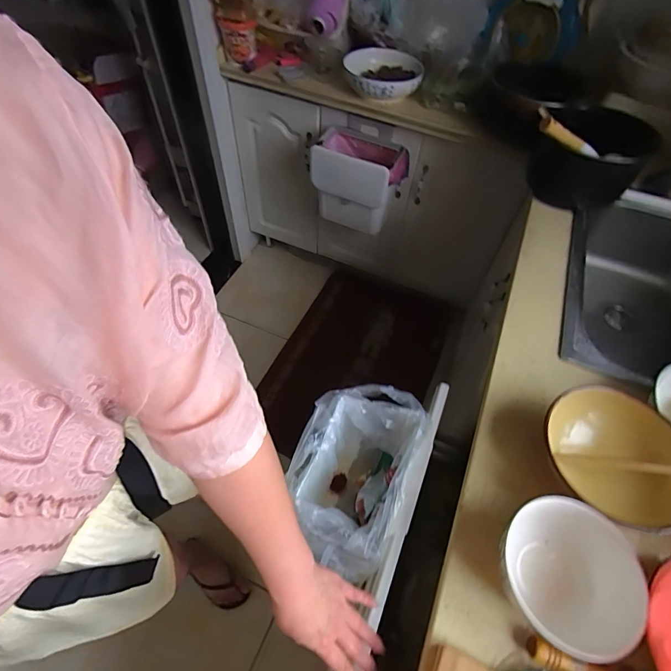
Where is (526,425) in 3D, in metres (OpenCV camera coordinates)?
(0.275, 0.130, 0.563)

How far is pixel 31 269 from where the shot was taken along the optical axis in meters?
0.177

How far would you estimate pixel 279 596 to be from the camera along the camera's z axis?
1.305 feet

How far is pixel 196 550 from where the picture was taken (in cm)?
107.9

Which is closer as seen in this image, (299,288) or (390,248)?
(390,248)

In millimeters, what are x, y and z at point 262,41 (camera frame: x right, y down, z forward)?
(-211, -850, 1125)

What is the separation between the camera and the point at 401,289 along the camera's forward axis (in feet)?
5.103

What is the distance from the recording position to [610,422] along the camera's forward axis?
0.526 metres

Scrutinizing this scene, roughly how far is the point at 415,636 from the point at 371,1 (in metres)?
1.446

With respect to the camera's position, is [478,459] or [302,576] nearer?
[302,576]

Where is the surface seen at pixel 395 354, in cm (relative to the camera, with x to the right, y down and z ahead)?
(23.9, 7.5, 155.6)

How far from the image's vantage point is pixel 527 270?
2.519ft

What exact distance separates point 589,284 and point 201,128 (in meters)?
1.261

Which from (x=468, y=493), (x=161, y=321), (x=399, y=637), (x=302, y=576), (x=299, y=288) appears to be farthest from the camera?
(x=299, y=288)

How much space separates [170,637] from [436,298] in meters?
1.393

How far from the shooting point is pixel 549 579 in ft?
1.462

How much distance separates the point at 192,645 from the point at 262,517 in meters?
1.088

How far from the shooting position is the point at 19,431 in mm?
212

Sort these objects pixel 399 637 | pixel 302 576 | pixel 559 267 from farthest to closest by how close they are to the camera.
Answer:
pixel 559 267 > pixel 399 637 > pixel 302 576

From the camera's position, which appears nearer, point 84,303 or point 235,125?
point 84,303

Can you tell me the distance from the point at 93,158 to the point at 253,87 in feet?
3.885

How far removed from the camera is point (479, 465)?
548mm

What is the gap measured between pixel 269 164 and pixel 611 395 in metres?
1.246
